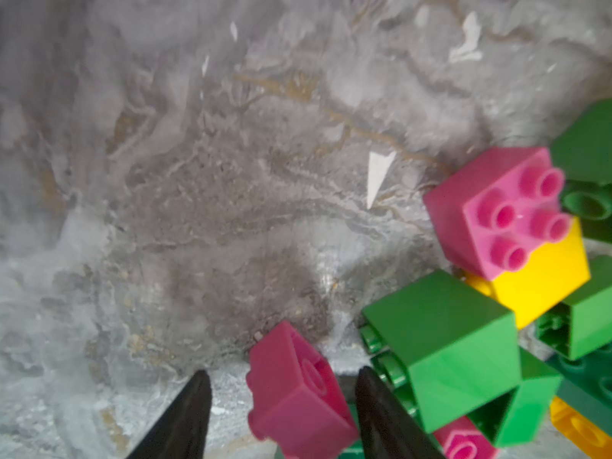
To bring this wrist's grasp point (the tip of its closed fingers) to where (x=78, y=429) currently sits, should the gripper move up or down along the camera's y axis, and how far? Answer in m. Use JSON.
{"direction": "down", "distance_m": 0.020}

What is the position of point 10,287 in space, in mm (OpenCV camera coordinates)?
(-95, 17, 73)

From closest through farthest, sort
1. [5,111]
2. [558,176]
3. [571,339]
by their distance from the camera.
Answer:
[5,111] → [558,176] → [571,339]

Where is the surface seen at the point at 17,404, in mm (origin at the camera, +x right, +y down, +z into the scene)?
(-106, 60, 82)

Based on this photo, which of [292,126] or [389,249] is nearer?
[292,126]

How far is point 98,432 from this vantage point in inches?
3.69

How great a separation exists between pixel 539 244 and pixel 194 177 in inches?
4.79

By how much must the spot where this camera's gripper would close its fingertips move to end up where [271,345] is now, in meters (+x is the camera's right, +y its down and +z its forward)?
(-0.003, -0.013, 0.002)

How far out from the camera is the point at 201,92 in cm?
7.4

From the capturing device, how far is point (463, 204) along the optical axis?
0.09m

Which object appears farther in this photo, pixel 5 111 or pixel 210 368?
pixel 210 368

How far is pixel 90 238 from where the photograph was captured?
76 mm

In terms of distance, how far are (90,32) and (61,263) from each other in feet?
0.21

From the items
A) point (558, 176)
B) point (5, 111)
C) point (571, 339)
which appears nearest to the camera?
point (5, 111)

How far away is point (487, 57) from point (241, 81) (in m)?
0.08

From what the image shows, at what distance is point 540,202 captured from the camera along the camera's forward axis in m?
0.09

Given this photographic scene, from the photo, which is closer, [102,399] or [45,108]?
[45,108]

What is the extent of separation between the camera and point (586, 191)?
101mm

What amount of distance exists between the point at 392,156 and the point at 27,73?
0.11 metres

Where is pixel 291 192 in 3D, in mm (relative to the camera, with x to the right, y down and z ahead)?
(-6, -12, 90)

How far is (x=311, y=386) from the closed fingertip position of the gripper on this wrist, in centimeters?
1.9

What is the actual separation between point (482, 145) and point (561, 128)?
0.04 meters

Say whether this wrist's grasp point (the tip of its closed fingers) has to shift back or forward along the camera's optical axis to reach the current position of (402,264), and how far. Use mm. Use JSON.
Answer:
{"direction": "forward", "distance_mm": 18}

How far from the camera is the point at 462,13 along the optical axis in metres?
0.09

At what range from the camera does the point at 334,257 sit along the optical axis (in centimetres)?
10.1

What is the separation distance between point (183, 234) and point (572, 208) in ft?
0.48

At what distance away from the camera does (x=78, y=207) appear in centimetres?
7.3
